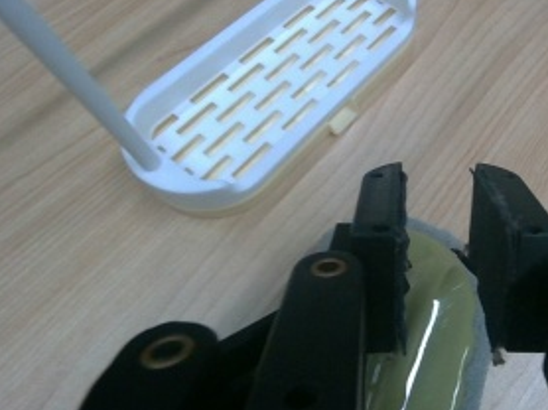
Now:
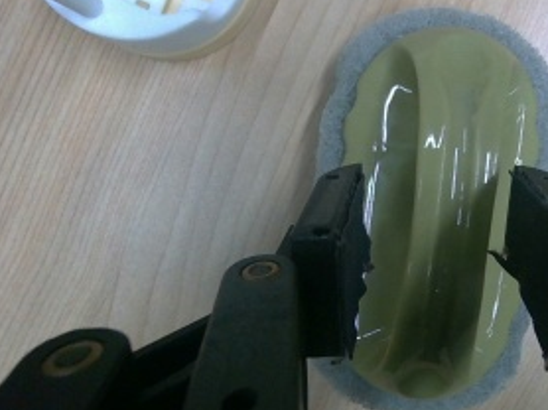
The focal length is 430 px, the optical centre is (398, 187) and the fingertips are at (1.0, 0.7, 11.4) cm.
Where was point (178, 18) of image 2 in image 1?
[210, 184]
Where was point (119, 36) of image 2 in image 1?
[162, 187]
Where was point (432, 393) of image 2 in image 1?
out of view
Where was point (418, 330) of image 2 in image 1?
out of view
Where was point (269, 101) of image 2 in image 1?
[256, 263]
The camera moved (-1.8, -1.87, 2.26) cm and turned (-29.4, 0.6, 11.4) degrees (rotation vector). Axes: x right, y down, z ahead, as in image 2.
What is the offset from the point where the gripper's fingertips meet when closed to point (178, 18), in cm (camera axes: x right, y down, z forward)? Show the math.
Match in image 1: (210, 184)
Lens distortion: small
Corrected for the turn = (210, 184) rotated by (29.4, -0.6, -11.4) degrees = (160, -11)
Disparity in y = -11 − 18 = -29 px
Pixels from centre = -11 − 187 = -198 px
Depth = (focal length × move down − pixels from centre × move ahead) / disparity = (430 × (-1.87) − (-198) × 2.26) / (-29) = (-804.1 − (-447.48)) / (-29) = -356.62 / (-29) = 12.3 cm
Right of the camera = (x − centre x) × depth / focal length = (178 − 398) × 12.3 / 430 = -6.3 cm
Down from the camera = (y − centre y) × depth / focal length = (18 − 187) × 12.3 / 430 = -4.8 cm
Offset = (right, down, depth) − fingertips = (-6.3, -4.8, 12.3) − (1.0, 0.7, 11.4) = (-7.3, -5.5, 0.9) cm
Between the fingers? no
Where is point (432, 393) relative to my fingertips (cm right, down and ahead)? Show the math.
Match in image 1: out of view, so can't triangulate
Depth by eye ≈ 12.1 cm
Right of the camera = (x − centre x) × depth / focal length = (432 − 398) × 12.1 / 430 = 1.0 cm
Down from the camera = (y − centre y) × depth / focal length = (393 − 187) × 12.1 / 430 = 5.8 cm
Offset = (right, down, depth) − fingertips = (1.0, 5.8, 12.1) − (1.0, 0.7, 11.4) = (0.0, 5.1, 0.7) cm
Between the fingers? no
